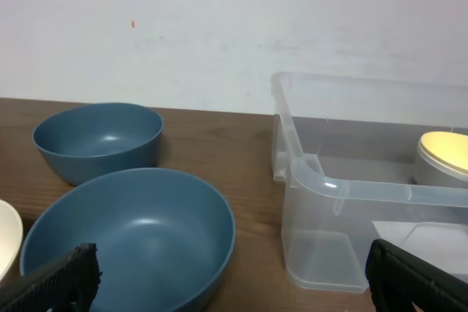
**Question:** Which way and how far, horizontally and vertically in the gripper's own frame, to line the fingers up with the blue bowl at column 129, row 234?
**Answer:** Left: 10.7 cm, then down: 13.9 cm.

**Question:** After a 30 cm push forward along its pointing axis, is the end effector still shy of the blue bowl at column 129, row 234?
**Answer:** No.

